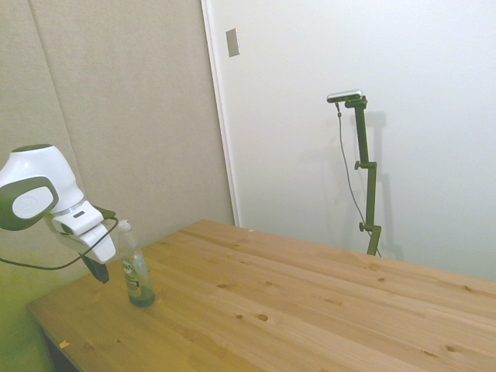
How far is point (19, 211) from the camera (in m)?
0.520
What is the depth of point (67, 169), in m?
0.621
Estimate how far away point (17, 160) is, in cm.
55.5
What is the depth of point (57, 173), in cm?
59.7
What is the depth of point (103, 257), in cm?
63.4
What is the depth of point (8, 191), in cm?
51.2
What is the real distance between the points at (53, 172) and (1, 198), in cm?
10.2
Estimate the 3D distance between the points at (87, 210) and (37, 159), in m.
0.135
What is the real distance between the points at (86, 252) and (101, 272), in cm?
8.5
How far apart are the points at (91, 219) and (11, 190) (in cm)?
14.5
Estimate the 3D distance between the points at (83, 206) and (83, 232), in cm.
6.1
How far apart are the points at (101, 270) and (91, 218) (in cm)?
16.5
